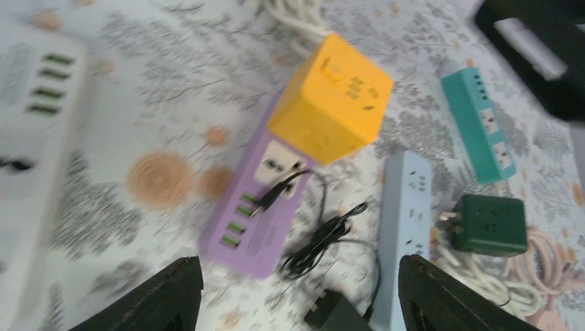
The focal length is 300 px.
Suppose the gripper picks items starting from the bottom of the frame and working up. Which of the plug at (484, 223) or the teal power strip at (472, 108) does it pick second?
the teal power strip
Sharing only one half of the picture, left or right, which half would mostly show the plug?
right
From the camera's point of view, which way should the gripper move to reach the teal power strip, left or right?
right
